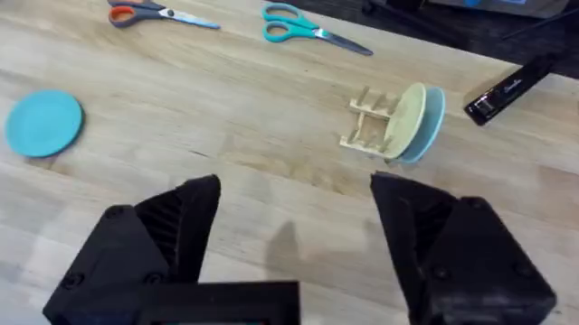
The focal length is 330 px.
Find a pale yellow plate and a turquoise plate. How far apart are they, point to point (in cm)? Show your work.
Pale yellow plate: at (406, 117), depth ≈ 46.0 cm
Turquoise plate: at (42, 122), depth ≈ 52.4 cm
Offset in the image plane ≈ 55.5 cm
Depth offset = 52.4 - 46.0 = 6.4 cm
Straight-line distance = √(offset in the image plane² + depth offset²) = √(55.5² + 6.4²) = 55.9 cm
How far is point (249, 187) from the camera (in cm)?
50.4
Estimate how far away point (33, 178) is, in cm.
50.1
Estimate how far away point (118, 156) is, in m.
0.515
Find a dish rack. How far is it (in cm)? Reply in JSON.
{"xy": [367, 126], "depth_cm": 53.9}
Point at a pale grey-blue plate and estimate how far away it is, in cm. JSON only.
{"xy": [434, 122], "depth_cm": 42.7}
